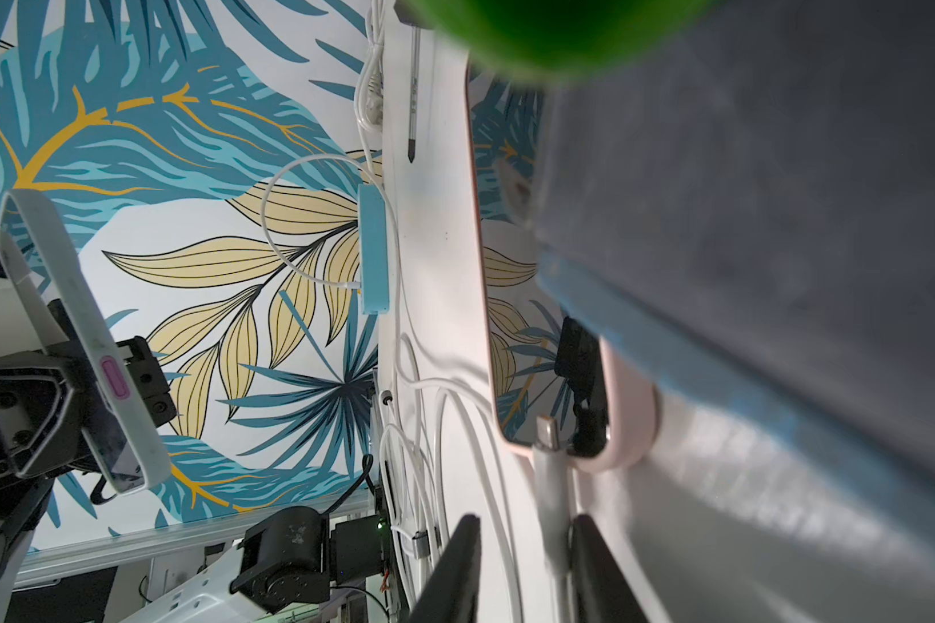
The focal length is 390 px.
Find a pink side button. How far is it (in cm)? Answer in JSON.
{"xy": [119, 387], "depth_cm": 19.5}
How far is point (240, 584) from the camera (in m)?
0.383
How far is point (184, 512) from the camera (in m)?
0.692
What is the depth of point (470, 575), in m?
0.080
